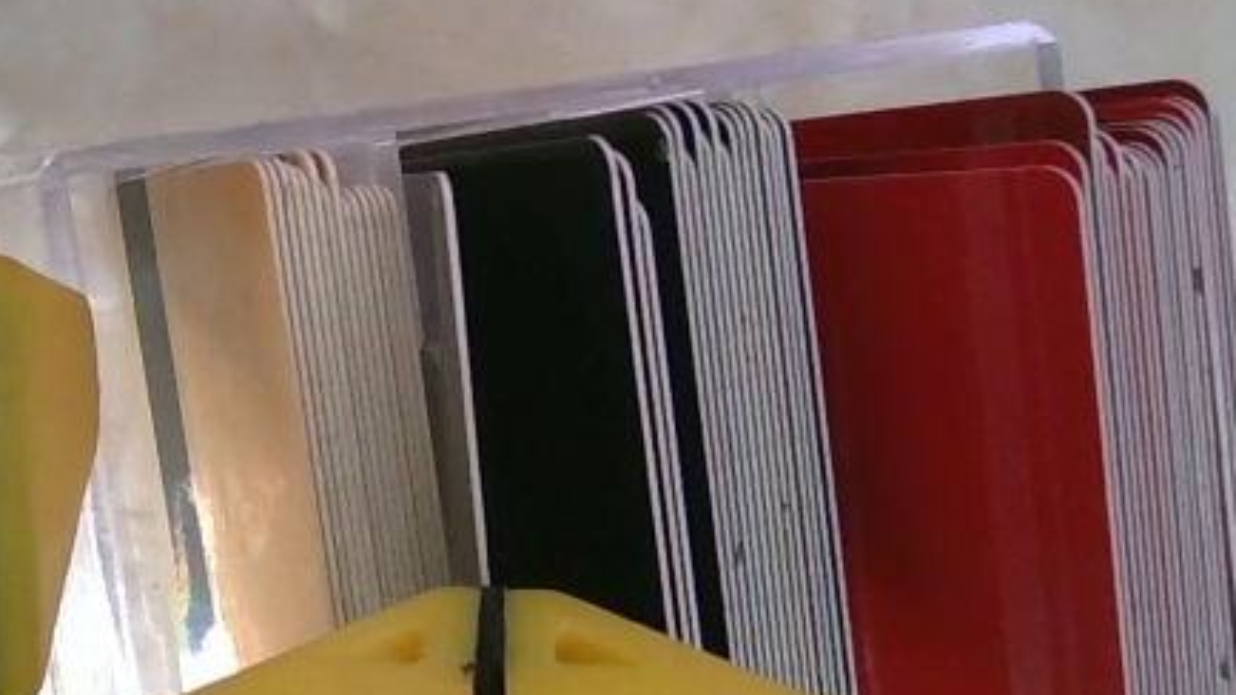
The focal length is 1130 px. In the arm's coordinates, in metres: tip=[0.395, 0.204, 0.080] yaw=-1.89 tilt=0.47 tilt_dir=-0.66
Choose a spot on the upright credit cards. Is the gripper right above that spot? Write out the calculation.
Upright credit cards: at (559, 383)
Where the gripper would land: (472, 597)
Error right in the image ≈ 0.007 m
Error up in the image ≈ 0.020 m
Image right, in the arm's axes = (cos(yaw), sin(yaw)) = (cos(-1.89), sin(-1.89)) = (-0.314, -0.949)
Image up, in the arm's axes = (-sin(yaw), cos(yaw)) = (0.949, -0.314)
Move = error right * image right + error up * image up = 0.007 * (-0.314, -0.949) + 0.020 * (0.949, -0.314) = (0.017, -0.013) m
New position = tip + move = (0.395, 0.204) + (0.017, -0.013) = (0.412, 0.191) m
Distance to move = sqrt(0.017^2 + (-0.013)^2) = 0.021 m
Lined up (within 0.02 m)? 0.021 >= 0.02, so no
